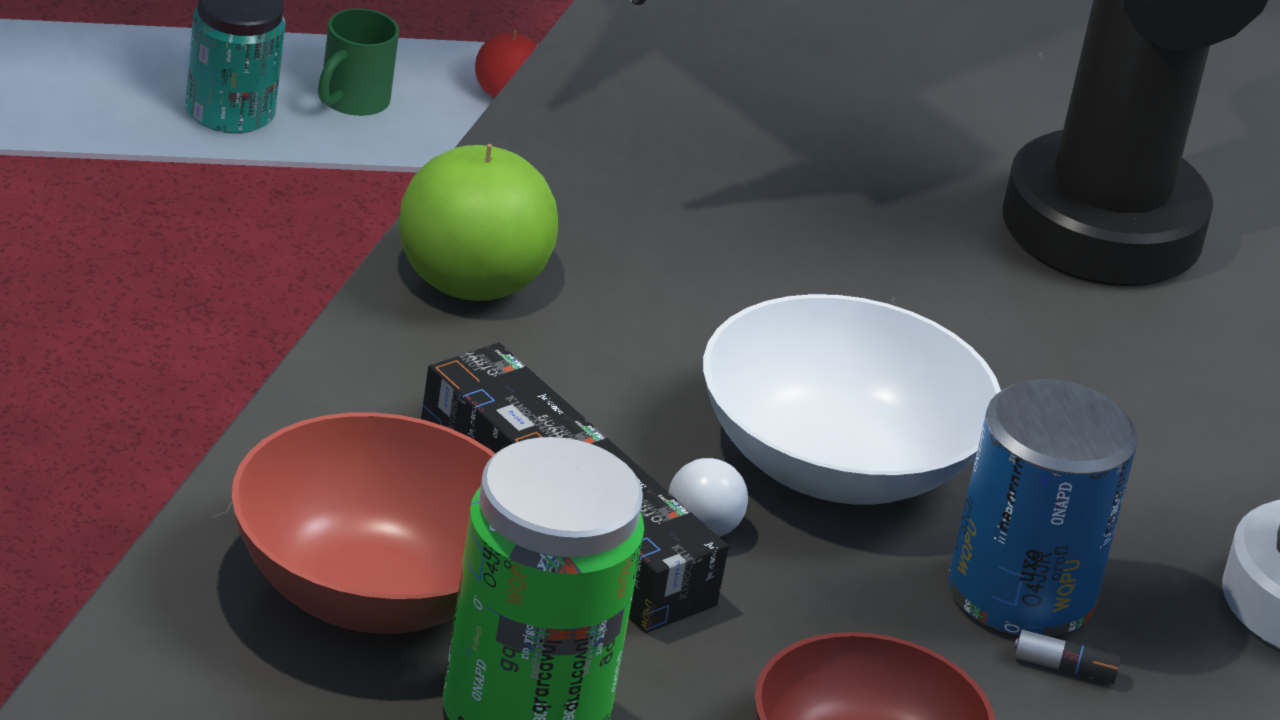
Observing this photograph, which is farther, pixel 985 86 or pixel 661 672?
pixel 985 86

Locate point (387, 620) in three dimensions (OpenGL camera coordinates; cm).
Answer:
(-11.7, -12.1, -201.4)

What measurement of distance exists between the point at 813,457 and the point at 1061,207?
259mm

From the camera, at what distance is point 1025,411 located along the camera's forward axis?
2.089m

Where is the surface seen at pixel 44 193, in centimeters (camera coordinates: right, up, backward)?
(-54.1, 15.1, -393.6)

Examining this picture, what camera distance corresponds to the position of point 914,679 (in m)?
2.056

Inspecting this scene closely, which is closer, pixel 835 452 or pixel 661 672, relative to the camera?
pixel 661 672

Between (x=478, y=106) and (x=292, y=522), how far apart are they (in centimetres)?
207.7

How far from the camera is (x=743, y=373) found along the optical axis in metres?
2.234

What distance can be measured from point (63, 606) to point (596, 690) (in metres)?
1.550

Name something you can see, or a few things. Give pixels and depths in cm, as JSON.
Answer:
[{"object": "can", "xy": [1042, 507], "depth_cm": 207.3}]

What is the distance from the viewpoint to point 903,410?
2249mm

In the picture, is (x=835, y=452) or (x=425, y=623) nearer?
(x=425, y=623)

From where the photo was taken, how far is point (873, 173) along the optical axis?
8.041 ft

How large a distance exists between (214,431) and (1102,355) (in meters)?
1.481

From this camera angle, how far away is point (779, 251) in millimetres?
2373

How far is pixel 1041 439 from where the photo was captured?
207.2cm

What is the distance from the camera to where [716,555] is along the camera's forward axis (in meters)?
2.086
